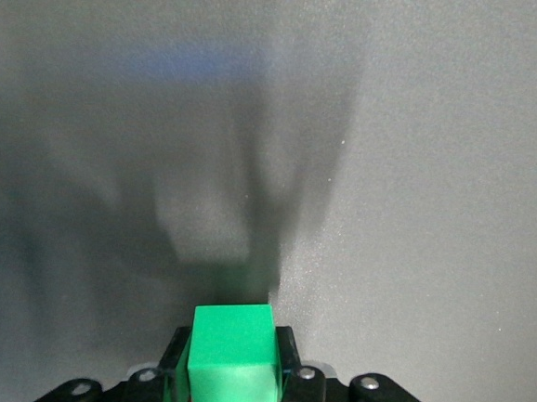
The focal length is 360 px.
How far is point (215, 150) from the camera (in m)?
0.137
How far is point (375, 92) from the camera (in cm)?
12.9
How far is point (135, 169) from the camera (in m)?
0.140
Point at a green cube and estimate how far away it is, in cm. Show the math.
Position in the image: (230, 362)
Edge pixels: (186, 366), (279, 361)
Size in the image = sqrt((279 - 186)^2 + (366 - 361)^2) = 93 px
Physical size: about 3.4 cm
Depth = focal length * physical size / size in the image = 360 * 3.4 / 93 = 13.2 cm
